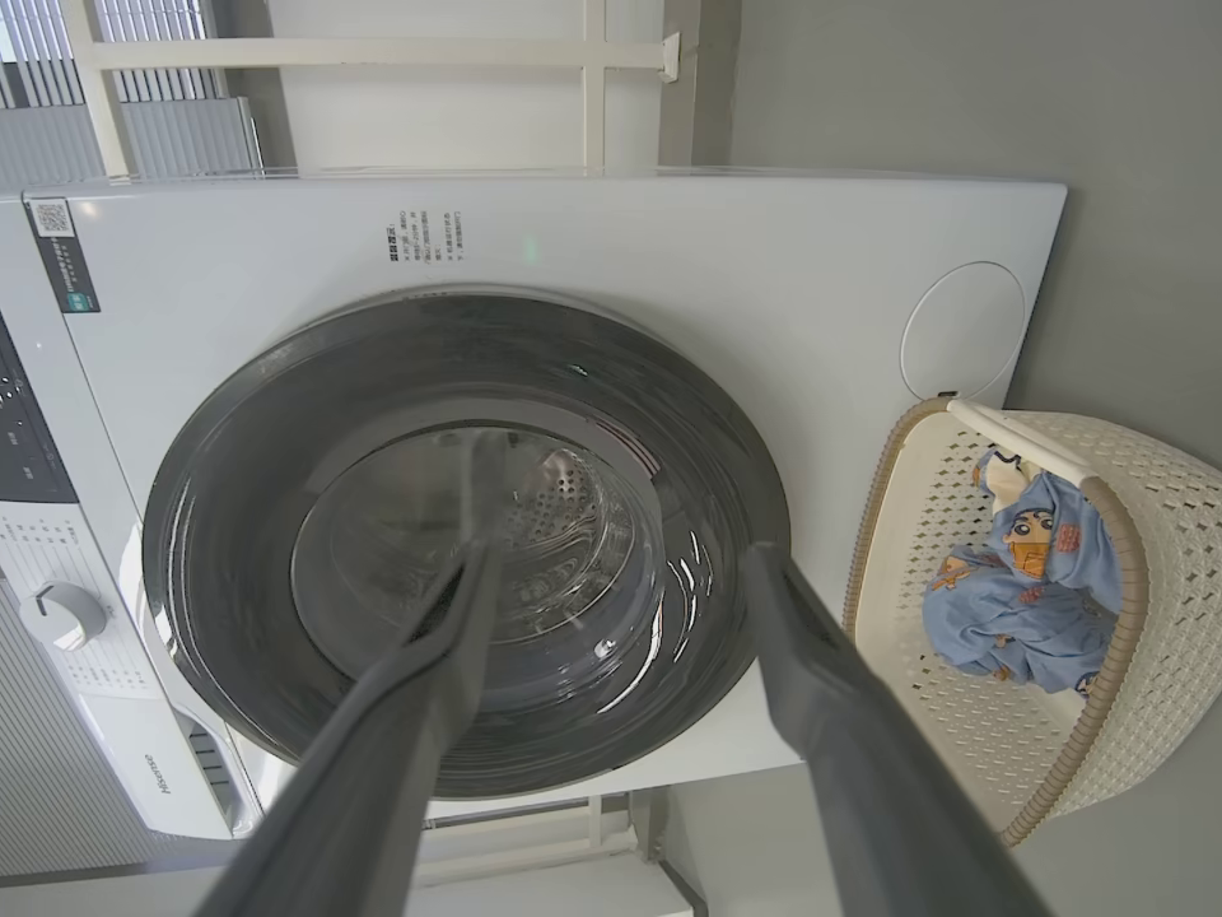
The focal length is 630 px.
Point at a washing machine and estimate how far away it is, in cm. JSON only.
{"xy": [222, 358], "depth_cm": 39.3}
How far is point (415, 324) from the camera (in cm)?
36.5
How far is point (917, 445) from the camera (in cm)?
47.4
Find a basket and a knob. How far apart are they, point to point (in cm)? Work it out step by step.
Basket: at (1076, 766), depth ≈ 33.4 cm
Knob: at (63, 615), depth ≈ 45.3 cm
Gap across the image ≈ 65.9 cm
Depth gap = 45.3 - 33.4 = 11.9 cm
Total distance = √(gap across the image² + depth gap²) = √(65.9² + 11.9²) = 67.0 cm
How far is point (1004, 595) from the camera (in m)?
0.44
